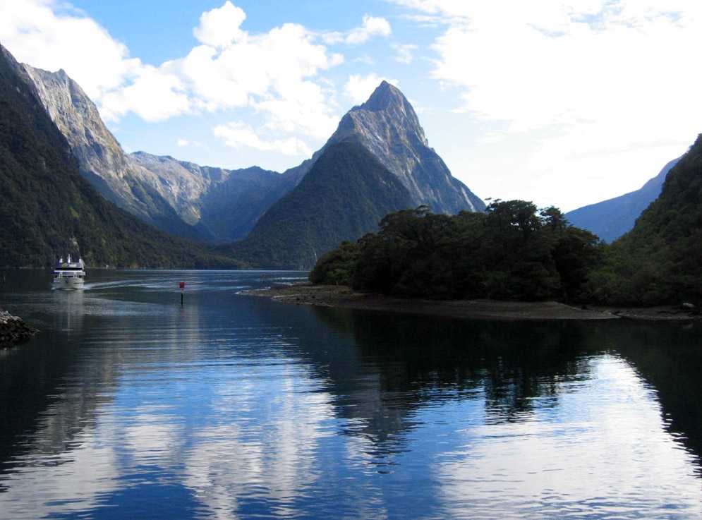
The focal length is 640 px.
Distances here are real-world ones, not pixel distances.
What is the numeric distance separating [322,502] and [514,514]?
214 inches

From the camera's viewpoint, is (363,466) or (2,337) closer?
(363,466)

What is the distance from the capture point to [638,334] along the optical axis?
71688 millimetres

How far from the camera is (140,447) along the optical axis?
23719 millimetres

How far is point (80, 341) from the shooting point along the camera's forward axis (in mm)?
58625

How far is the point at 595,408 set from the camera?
31.9 metres

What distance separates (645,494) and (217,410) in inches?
730

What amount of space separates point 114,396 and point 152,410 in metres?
4.39

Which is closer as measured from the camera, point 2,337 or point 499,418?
point 499,418

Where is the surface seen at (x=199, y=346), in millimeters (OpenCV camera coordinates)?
(-13423, 7679, 56438)

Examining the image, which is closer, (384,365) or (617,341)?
(384,365)

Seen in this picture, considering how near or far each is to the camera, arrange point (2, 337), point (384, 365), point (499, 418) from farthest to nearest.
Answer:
point (2, 337), point (384, 365), point (499, 418)

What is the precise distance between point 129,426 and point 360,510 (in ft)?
43.3

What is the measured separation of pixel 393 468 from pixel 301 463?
3182 mm

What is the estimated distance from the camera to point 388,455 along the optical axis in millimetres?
23031

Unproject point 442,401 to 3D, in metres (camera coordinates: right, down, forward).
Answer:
(4.71, 7.30, 33.00)

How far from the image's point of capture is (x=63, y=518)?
17.2m

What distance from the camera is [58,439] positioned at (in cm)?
2461

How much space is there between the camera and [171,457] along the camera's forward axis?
2259 centimetres

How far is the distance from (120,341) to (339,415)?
1435 inches

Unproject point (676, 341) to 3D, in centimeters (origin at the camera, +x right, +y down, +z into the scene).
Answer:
(3247, 815, 6353)

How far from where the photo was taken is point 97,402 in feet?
104

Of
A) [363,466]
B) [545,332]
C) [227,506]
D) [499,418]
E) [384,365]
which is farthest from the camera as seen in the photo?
[545,332]
